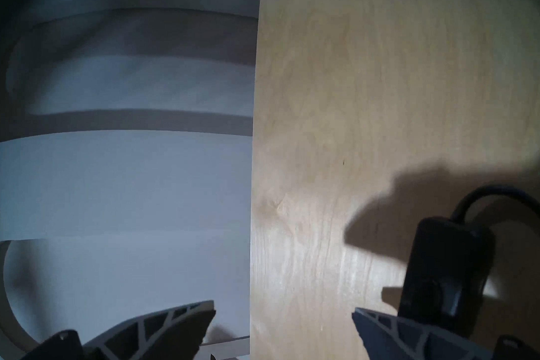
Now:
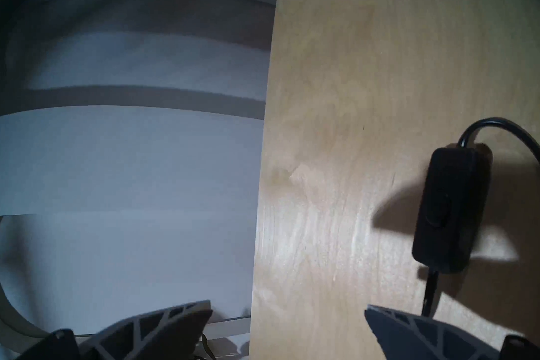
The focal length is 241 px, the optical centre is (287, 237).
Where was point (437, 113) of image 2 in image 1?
[427, 147]
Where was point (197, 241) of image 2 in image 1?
[203, 261]
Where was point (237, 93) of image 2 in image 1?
[238, 112]
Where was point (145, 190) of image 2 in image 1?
[149, 212]
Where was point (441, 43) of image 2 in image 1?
[429, 56]
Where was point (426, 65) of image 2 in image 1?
[411, 86]
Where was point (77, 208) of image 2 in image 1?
[83, 232]
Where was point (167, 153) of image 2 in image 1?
[170, 175]
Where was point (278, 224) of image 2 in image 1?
[268, 257]
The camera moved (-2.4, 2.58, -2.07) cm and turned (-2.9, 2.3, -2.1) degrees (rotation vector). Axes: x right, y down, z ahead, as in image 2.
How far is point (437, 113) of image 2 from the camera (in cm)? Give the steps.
Same point in image 1: (427, 147)
Lens distortion: too large to triangulate
Depth by eye: about 11.9 cm
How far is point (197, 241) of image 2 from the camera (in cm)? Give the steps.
Same point in image 1: (203, 261)
Lens distortion: small
Corrected for the turn = (203, 261) rotated by (2.9, -2.3, 2.1) degrees = (192, 246)
Disparity in x = 192 - 197 = -5 px, too small to triangulate
Depth by eye: about 144.7 cm
